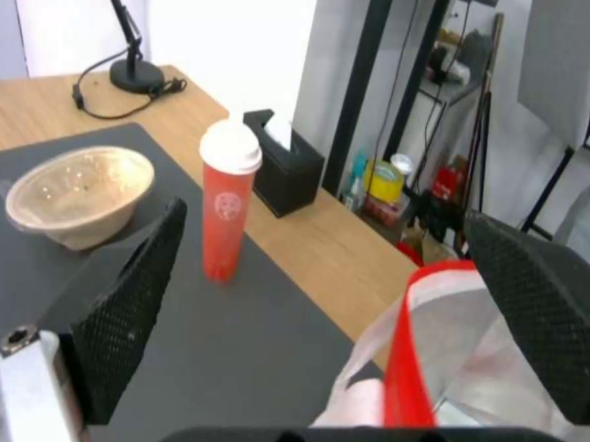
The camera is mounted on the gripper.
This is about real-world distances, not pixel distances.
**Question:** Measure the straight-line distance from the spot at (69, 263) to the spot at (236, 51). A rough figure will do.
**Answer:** I'd say 62 cm.

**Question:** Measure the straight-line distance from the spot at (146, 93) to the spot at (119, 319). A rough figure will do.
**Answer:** I'd say 96 cm.

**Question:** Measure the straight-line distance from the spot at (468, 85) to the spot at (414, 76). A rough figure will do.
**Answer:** I'd say 86 cm.

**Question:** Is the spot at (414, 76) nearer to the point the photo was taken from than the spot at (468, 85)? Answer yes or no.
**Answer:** yes

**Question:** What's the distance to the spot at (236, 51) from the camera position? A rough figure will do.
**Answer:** 91 cm.

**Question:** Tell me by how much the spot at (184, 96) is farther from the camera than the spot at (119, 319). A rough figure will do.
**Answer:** Around 89 cm deeper.

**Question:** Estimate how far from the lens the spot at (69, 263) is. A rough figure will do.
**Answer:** Approximately 48 cm.

